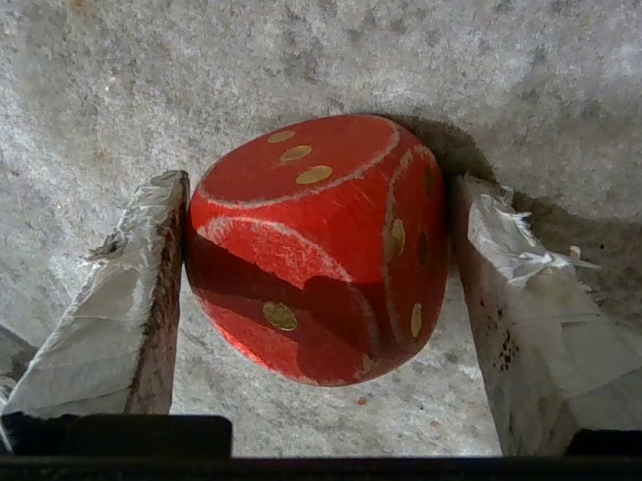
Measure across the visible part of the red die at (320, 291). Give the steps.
True span ≈ 6.1 cm
Edge pixels: (305, 121), (329, 386)
Apparent span = √((329 − 305)² + (386 − 121)²) = 266 px
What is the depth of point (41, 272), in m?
0.279
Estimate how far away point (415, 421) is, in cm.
18.2
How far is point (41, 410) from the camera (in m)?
0.064
